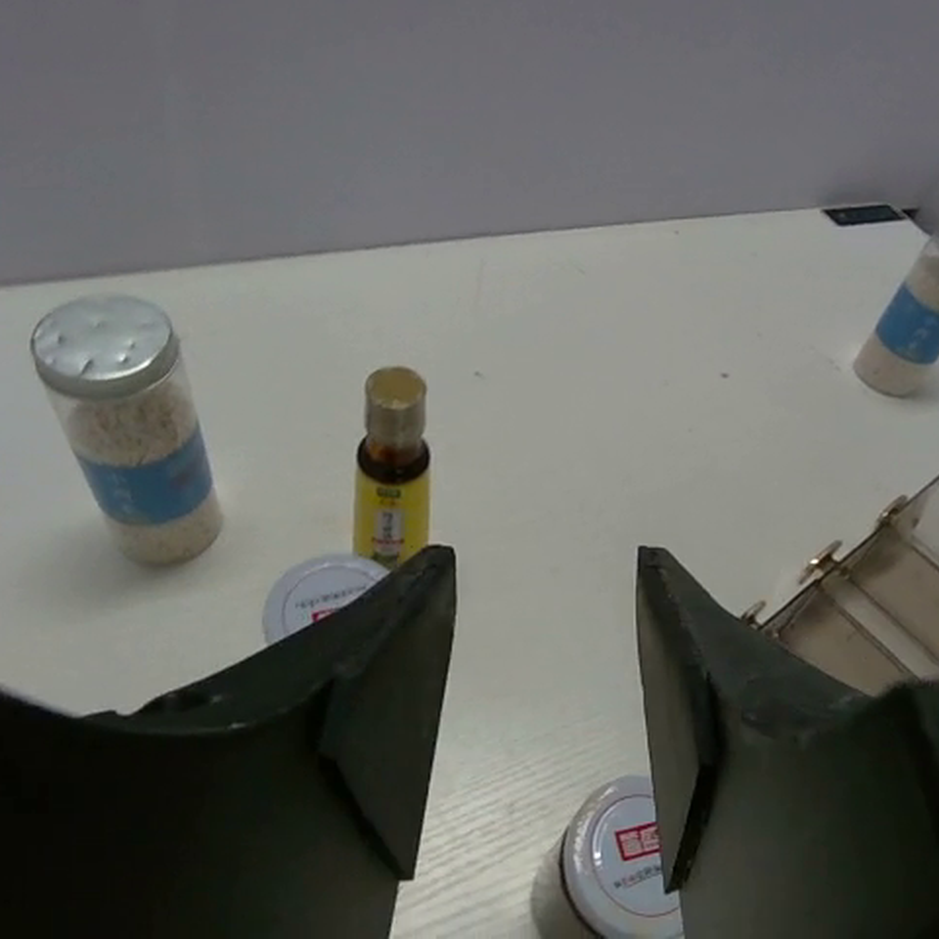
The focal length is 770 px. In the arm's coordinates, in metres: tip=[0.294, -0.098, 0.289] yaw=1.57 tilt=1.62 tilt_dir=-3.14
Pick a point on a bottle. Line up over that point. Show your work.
Bottle: pixel (392, 478)
Where the gripper would land: (434, 909)
Error right in the picture ≈ -0.049 m
Error up in the picture ≈ 0.164 m
Picture right, in the arm's axes = (cos(yaw), sin(yaw)) = (cos(1.57), sin(1.57)) = (0.001, 1.000)
Picture up, in the arm's axes = (-sin(yaw), cos(yaw)) = (-1.000, 0.001)
Move = error right × picture right + error up × picture up = -0.049 × (0.001, 1.000) + 0.164 × (-1.000, 0.001) = (-0.164, -0.049) m
Goal = tip + move = (0.294, -0.098) + (-0.164, -0.049) = (0.130, -0.147) m
Distance to move = √((-0.164)² + (-0.049)²) = 0.171 m
Lined up already (within 0.02 m)? 0.171 ≥ 0.02, so no
